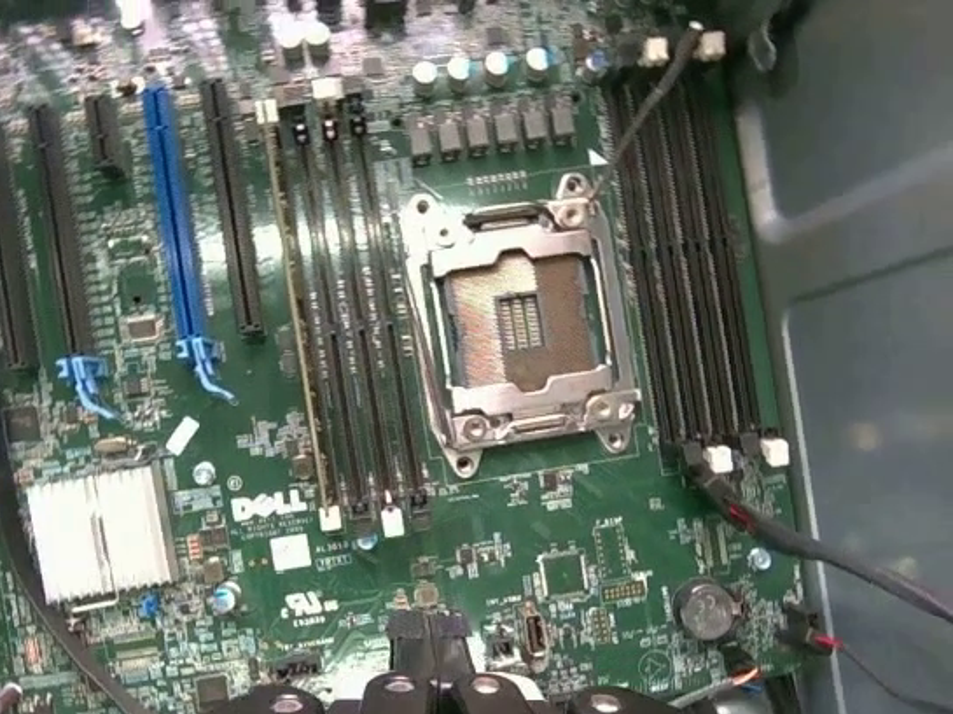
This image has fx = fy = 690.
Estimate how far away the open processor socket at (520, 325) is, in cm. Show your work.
Actual size ≈ 8.4 cm
Edge pixels: (501, 205), (538, 438)
Size in pixels = sqrt((538 - 501)^2 + (438 - 205)^2) = 236 px
Distance = focal length * actual size / size in pixels = 690 * 8.4 / 236 = 24.6 cm
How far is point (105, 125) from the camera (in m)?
0.238
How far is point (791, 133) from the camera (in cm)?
23.2
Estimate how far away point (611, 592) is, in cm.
25.2
